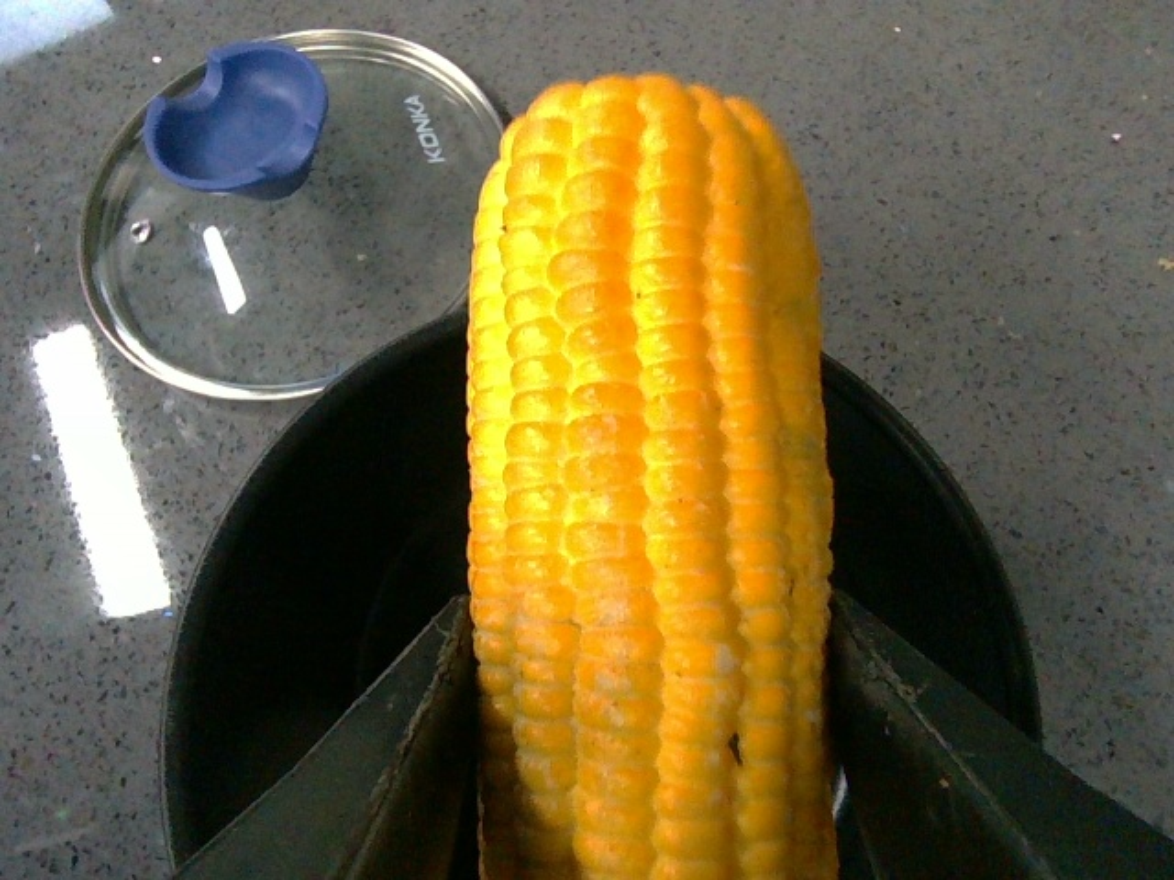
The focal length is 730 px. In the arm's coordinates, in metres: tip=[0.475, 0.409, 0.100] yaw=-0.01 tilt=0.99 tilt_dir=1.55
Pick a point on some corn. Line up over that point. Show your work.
Corn: pixel (642, 477)
Spot straight below the gripper: (644, 612)
Offset right in the picture ≈ -0.002 m
Offset up in the picture ≈ 0.009 m
Picture right, in the arm's axes = (cos(yaw), sin(yaw)) = (cos(-0.01), sin(-0.01)) = (1.000, -0.010)
Picture up, in the arm's axes = (-sin(yaw), cos(yaw)) = (0.010, 1.000)
Move = offset right × picture right + offset up × picture up = -0.002 × (1.000, -0.010) + 0.009 × (0.010, 1.000) = (-0.002, 0.009) m
Target = tip + move = (0.475, 0.409) + (-0.002, 0.009) = (0.473, 0.418) m
Length of the move = √((-0.002)² + 0.009²) = 0.009 m
Already lined up (within 0.02 m)? 0.009 < 0.02, so yes
